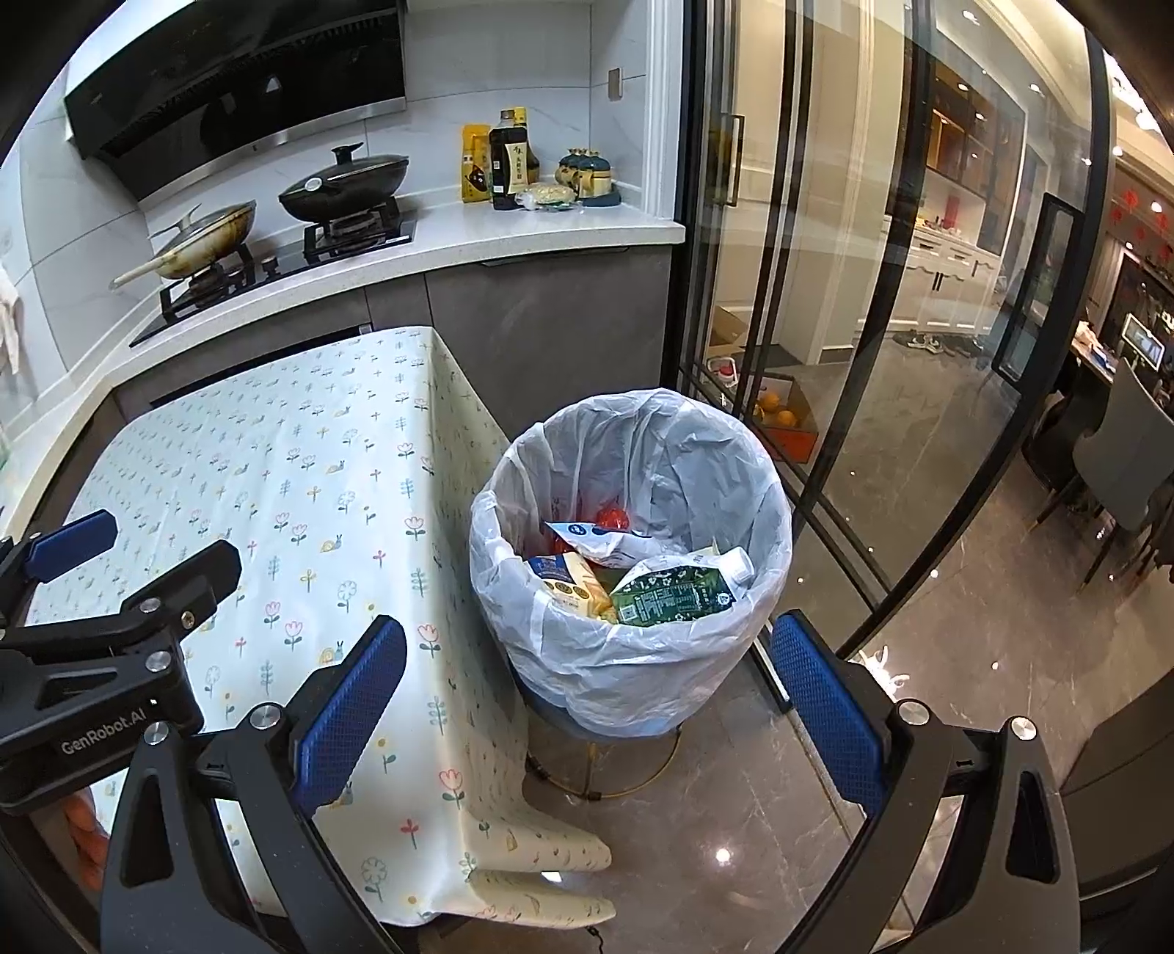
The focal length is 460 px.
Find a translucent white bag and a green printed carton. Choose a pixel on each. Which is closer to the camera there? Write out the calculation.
Translucent white bag: at (661, 456), depth ≈ 47.6 cm
Green printed carton: at (676, 591), depth ≈ 38.7 cm
Depths: 38.7 < 47.6
Answer: green printed carton
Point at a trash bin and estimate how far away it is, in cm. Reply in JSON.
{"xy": [632, 683], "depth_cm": 29.2}
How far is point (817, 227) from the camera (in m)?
0.541
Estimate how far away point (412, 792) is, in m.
0.202
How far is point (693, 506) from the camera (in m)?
0.486
